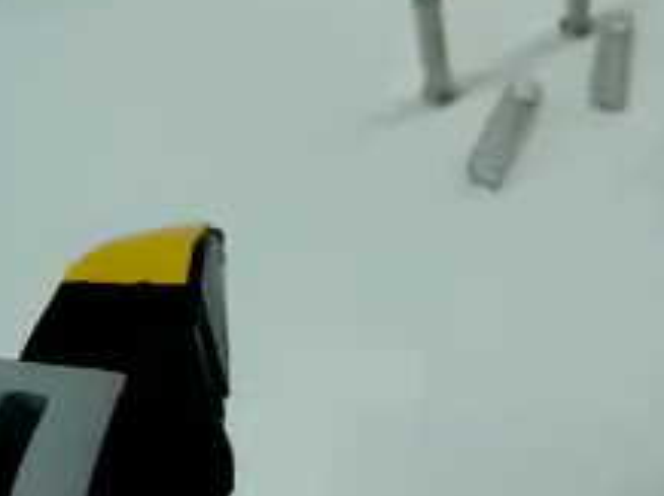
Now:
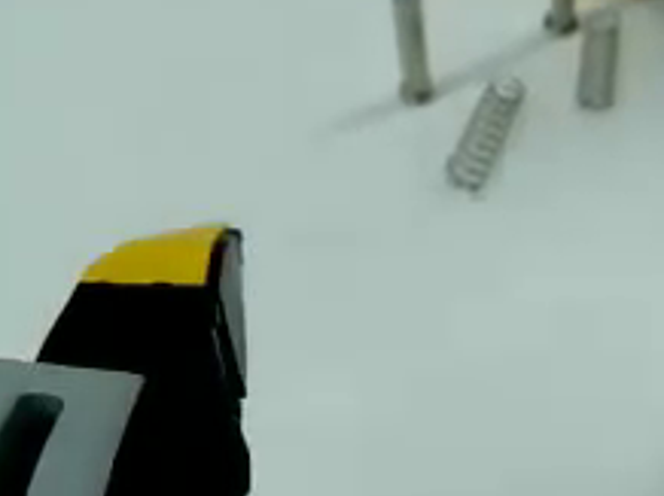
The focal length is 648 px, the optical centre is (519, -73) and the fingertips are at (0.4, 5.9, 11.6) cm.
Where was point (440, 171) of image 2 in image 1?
[460, 171]
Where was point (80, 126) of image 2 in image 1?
[109, 133]
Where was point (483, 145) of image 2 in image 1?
[502, 145]
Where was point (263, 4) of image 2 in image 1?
[288, 12]
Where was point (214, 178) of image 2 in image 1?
[235, 180]
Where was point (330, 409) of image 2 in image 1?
[344, 403]
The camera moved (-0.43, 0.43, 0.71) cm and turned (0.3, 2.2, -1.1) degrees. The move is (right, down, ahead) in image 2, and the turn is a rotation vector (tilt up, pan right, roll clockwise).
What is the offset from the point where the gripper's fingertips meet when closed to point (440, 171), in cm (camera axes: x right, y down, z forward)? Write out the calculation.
In image 1: (460, 171)
Lens distortion: too large to triangulate
Depth ≈ 23.3 cm
Right of the camera ≈ -3.0 cm
Down from the camera ≈ 9.3 cm
From the fingertips = (right, down, depth) - fingertips = (-3.0, 9.3, 23.3) - (0.4, 5.9, 11.6) = (-3.4, 3.4, 11.7) cm
Between the fingers? no
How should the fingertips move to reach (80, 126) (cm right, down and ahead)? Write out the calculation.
In image 1: (109, 133)
Lens distortion: too large to triangulate
Depth ≈ 23.2 cm
Right of the camera ≈ -19.7 cm
Down from the camera ≈ 8.9 cm
From the fingertips = (right, down, depth) - fingertips = (-19.7, 8.9, 23.2) - (0.4, 5.9, 11.6) = (-20.1, 3.0, 11.6) cm
Between the fingers? no
